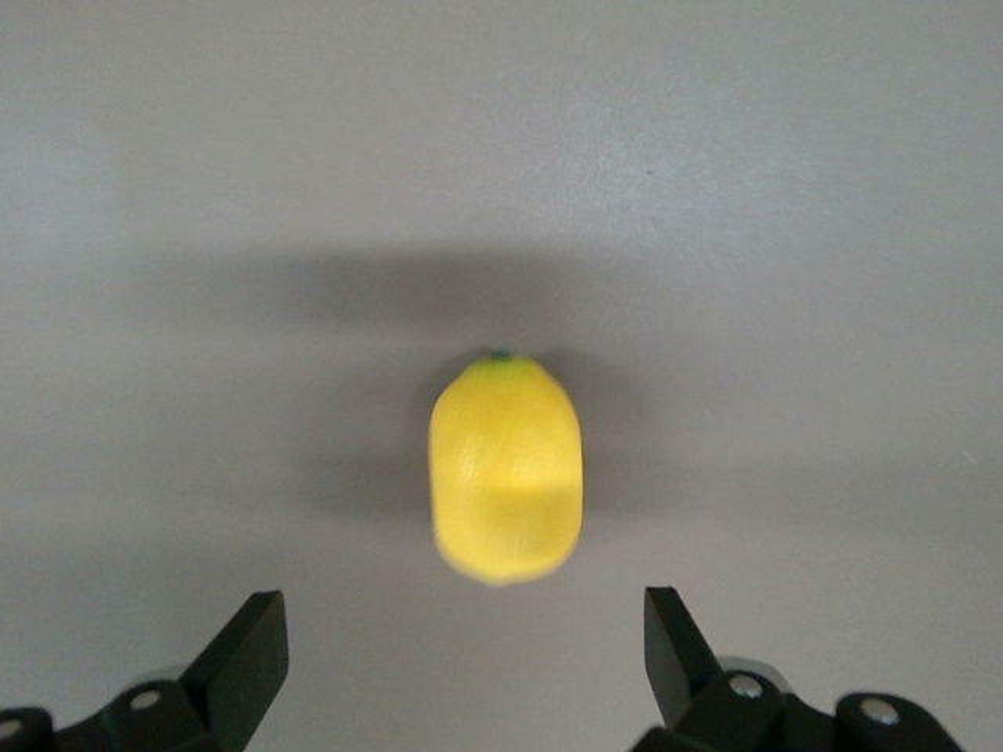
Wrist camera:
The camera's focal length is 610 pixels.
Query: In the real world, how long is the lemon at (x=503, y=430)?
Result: 86 mm
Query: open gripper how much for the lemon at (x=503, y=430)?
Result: 55 mm
